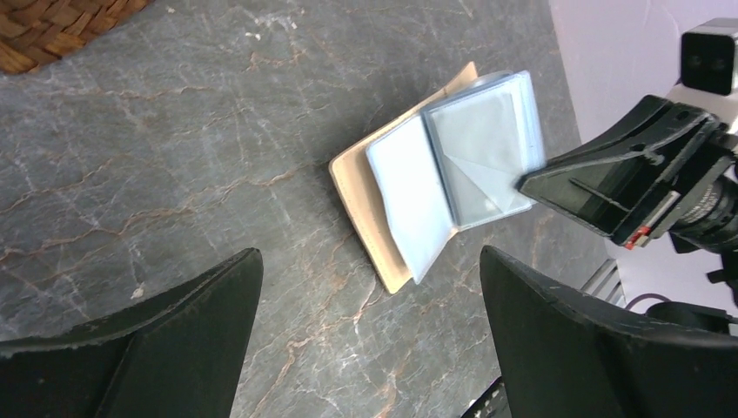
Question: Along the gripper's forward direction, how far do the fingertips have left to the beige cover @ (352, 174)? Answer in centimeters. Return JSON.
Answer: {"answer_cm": 7.6}

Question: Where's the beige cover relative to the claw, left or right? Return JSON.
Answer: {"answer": "left"}

